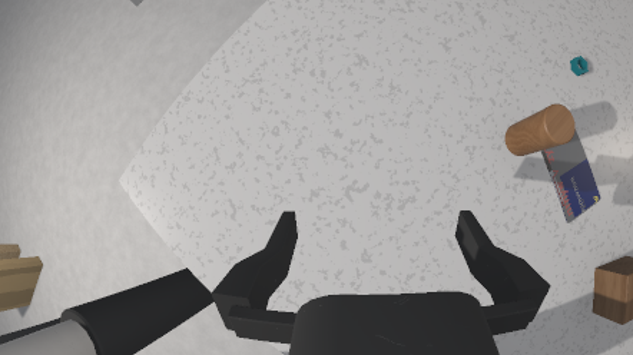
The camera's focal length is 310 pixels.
### In the direction the gripper is pointing, how far off is the cylinder? Tell me briefly.
Approximately 6.7 cm.

### In the direction the gripper is pointing, how far off is the card? Tell me briefly.
Approximately 10.3 cm.

### In the direction the gripper is pointing, how far off is the nut? Tell me briefly.
Approximately 16.3 cm.

